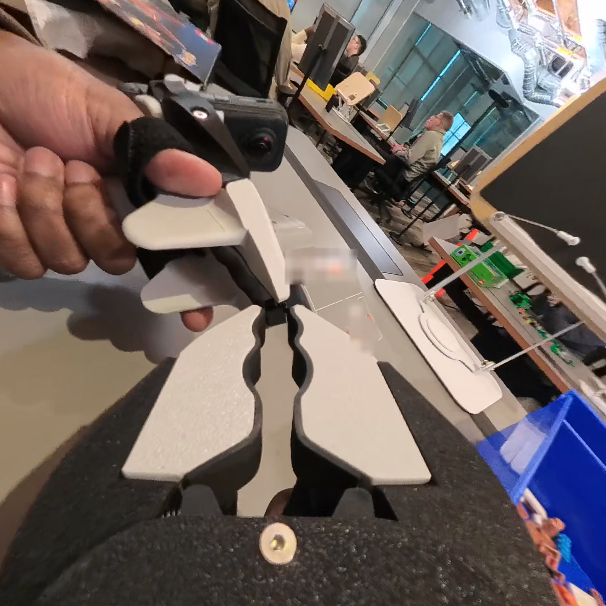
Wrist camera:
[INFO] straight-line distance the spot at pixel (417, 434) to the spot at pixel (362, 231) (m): 0.579
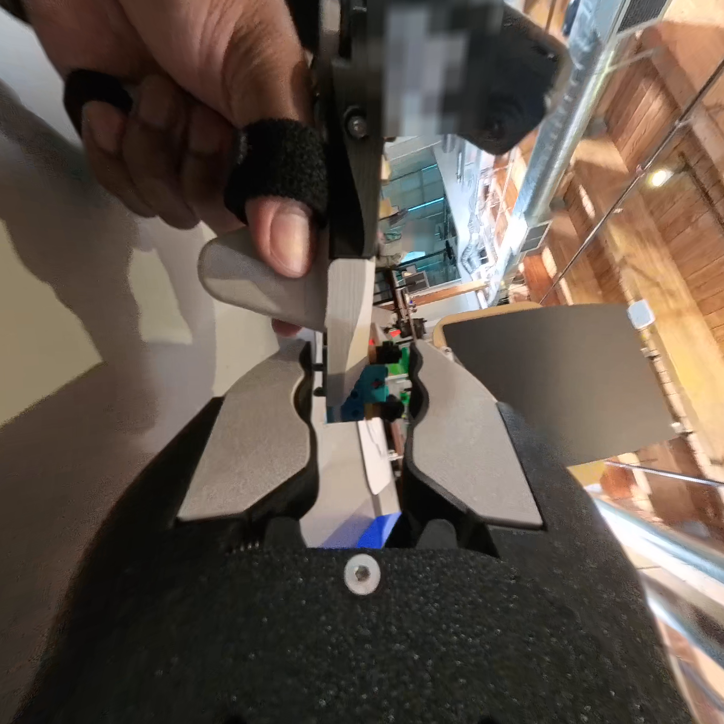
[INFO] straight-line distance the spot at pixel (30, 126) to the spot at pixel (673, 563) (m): 4.626
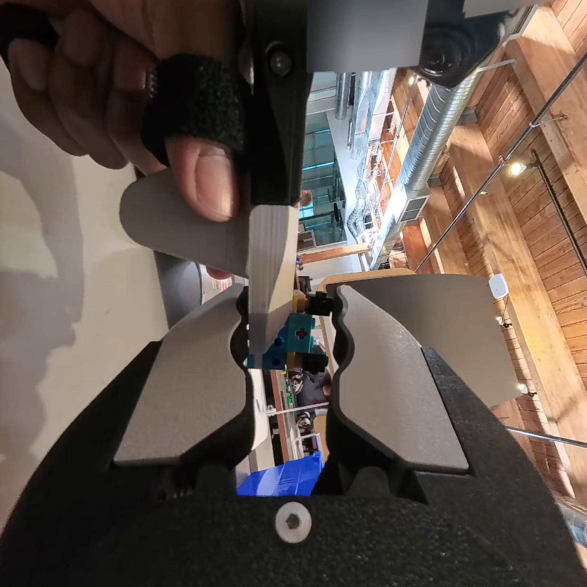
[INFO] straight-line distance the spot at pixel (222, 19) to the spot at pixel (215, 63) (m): 0.019
